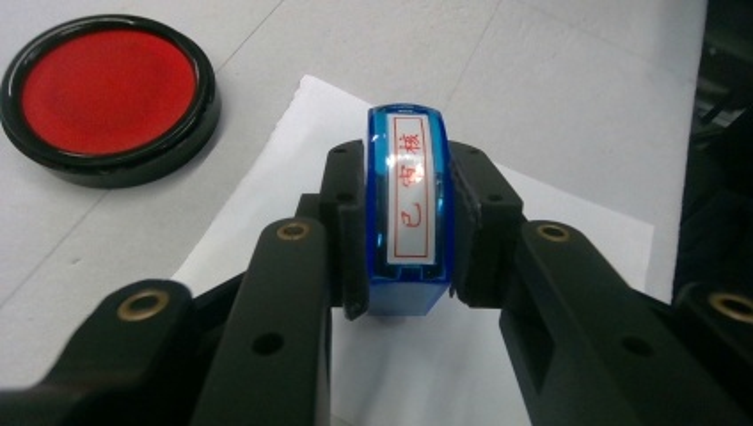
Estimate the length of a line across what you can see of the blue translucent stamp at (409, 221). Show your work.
Physical size ≈ 5.7 cm
Endpoints: (409, 105), (409, 315)
Size in the image = 315 - 105 = 210 px
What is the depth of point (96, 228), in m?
0.13
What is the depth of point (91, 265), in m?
0.12
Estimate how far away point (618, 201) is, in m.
0.16
